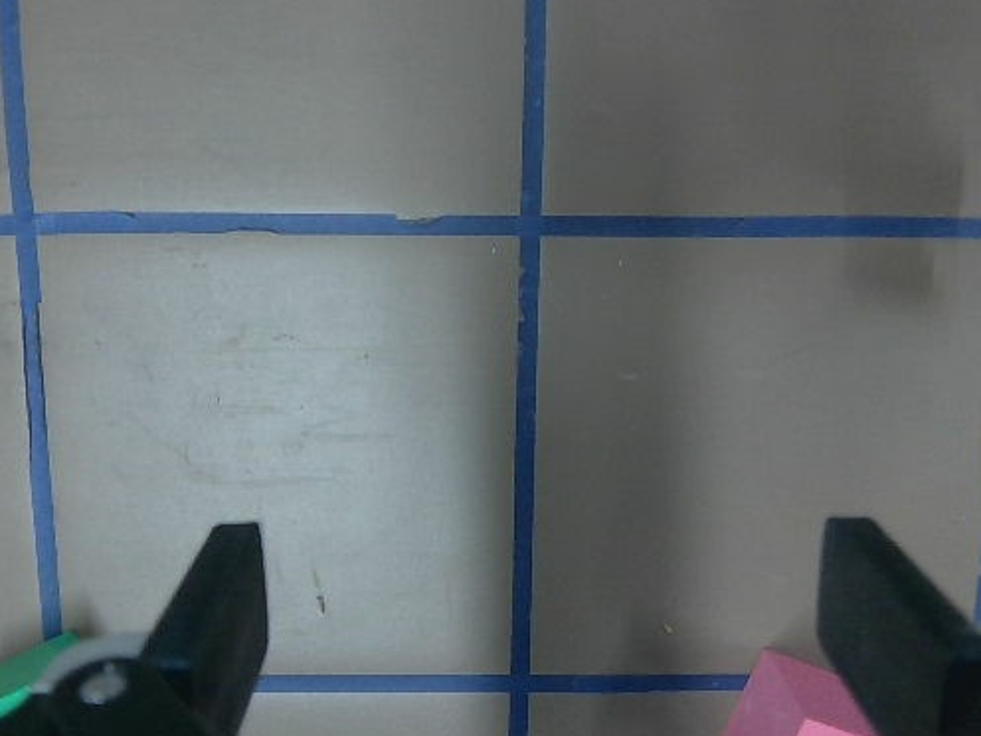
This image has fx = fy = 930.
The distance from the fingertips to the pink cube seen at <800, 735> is 0.33 m.
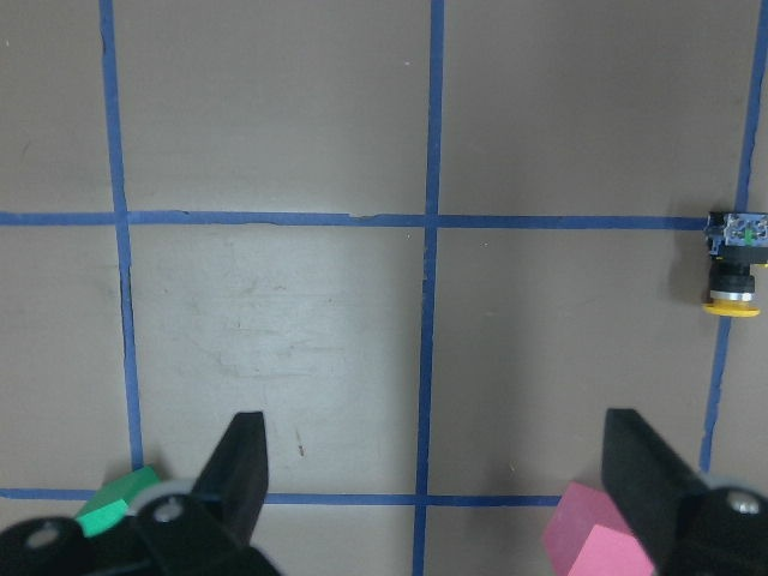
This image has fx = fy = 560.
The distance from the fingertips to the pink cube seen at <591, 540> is 0.33 m.
